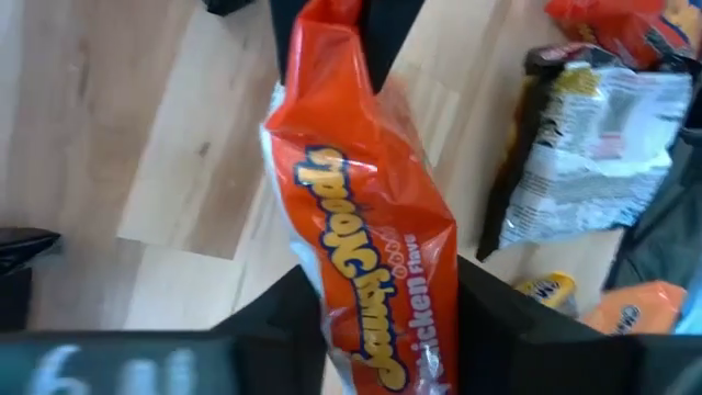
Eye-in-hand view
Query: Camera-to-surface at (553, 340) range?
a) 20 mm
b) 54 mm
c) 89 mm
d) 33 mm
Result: b
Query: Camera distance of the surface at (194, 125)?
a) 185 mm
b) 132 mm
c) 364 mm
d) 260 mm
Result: b
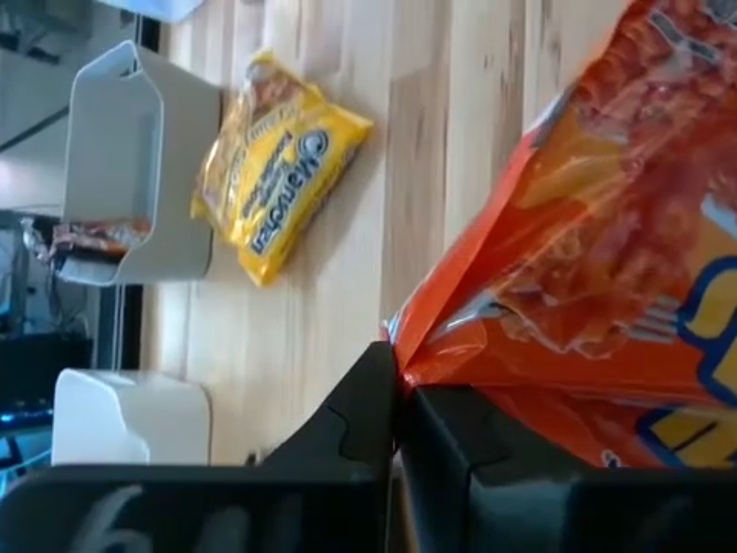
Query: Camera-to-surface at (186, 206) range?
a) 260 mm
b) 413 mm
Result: b
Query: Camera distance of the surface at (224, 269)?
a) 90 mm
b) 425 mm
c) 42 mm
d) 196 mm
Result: b
